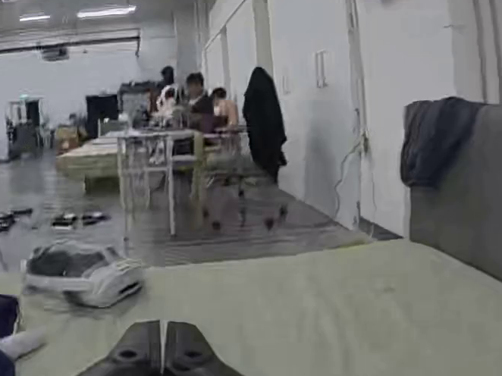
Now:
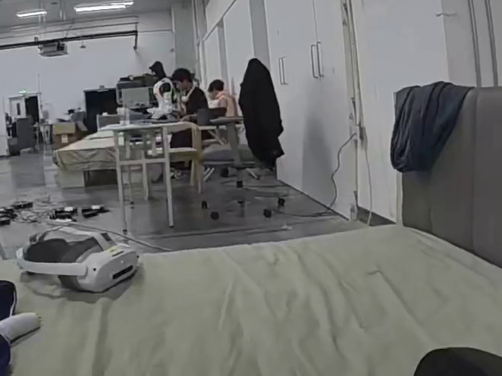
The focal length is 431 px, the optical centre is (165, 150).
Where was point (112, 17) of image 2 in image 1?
[114, 23]
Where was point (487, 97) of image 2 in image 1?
[499, 114]
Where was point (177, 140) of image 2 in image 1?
[179, 148]
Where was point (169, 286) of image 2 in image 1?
[175, 302]
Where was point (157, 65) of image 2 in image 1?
[167, 71]
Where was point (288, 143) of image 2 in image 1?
[291, 153]
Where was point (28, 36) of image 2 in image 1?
[30, 40]
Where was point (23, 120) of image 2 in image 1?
[24, 125]
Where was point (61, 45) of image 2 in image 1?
[63, 49]
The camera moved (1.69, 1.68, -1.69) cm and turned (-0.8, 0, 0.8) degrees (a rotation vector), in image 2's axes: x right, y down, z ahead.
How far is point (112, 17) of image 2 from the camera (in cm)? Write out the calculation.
Match in image 1: (114, 23)
Lens distortion: small
With the camera's turn undone = (114, 23) rotated by (0.8, 0, -0.8) degrees = (112, 17)
Parallax in x = 112 - 112 = 0 px, too small to triangulate
Depth by eye ≈ 594.0 cm
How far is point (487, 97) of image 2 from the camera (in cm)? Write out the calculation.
Match in image 1: (499, 114)
Lens distortion: too large to triangulate
Depth by eye ≈ 75.3 cm
